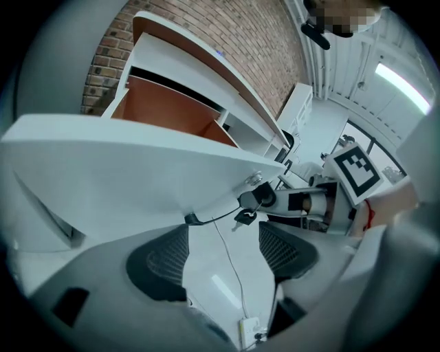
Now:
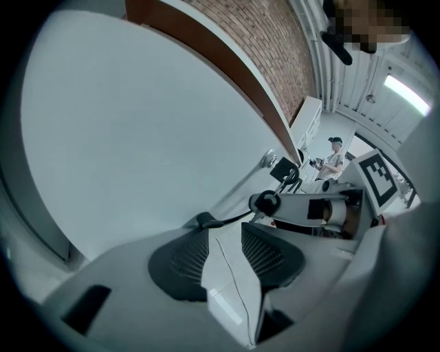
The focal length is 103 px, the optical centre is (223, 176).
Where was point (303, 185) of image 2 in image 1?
[294, 167]
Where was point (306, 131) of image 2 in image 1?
[297, 116]
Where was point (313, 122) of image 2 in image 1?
[303, 108]
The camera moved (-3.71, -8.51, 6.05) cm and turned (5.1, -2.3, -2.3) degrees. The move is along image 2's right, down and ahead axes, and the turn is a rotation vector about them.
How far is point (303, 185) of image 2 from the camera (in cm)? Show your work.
In image 1: (294, 167)
Lens distortion: too large to triangulate
Estimated depth ≈ 108.2 cm
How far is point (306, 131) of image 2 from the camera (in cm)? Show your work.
In image 1: (297, 116)
Lens distortion: too large to triangulate
Estimated depth ≈ 128.0 cm
